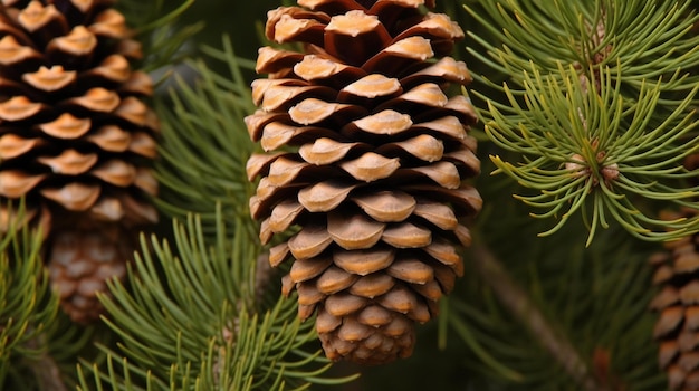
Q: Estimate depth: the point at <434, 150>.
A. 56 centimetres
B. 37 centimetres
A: A
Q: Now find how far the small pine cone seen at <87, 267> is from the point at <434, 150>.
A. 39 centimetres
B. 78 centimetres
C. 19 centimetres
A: C
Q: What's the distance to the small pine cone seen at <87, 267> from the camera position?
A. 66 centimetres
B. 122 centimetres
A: A
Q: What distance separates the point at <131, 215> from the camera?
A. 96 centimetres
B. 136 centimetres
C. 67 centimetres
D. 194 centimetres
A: C
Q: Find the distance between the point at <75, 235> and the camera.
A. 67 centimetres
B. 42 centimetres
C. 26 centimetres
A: A
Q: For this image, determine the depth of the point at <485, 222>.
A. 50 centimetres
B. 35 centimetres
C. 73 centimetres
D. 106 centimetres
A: C
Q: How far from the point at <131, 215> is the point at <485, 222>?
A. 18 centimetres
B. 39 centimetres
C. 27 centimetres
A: A
